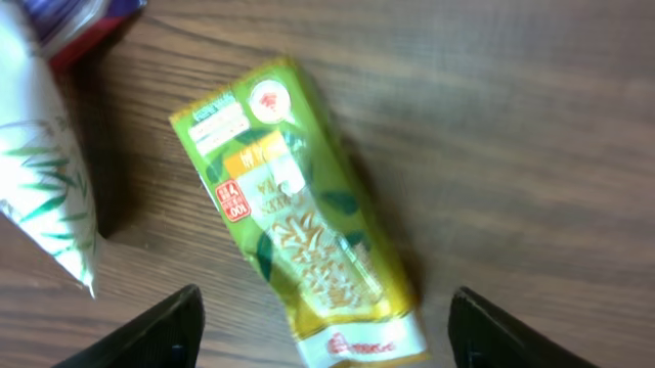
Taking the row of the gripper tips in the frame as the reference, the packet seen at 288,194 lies above it.
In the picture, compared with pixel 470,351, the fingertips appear higher.
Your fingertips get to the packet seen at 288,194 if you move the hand 1 centimetre to the left, 2 centimetres up and 4 centimetres forward.
